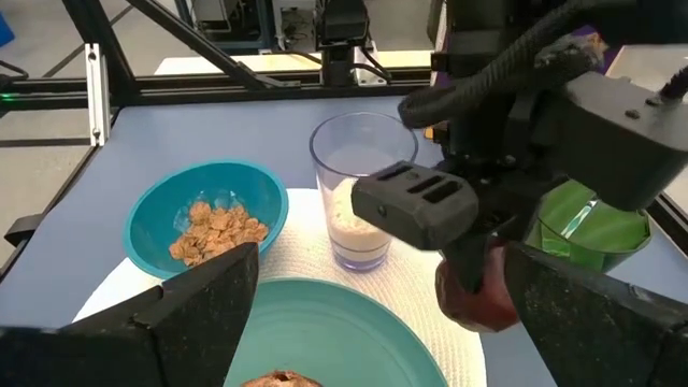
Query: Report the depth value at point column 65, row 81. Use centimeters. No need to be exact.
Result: 61 cm
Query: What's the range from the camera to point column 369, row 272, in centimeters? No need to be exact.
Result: 36 cm
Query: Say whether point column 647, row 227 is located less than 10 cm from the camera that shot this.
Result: no
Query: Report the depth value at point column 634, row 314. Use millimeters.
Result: 62 mm
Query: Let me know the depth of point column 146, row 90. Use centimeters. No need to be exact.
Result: 59 cm
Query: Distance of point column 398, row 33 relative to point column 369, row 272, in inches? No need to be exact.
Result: 119 in
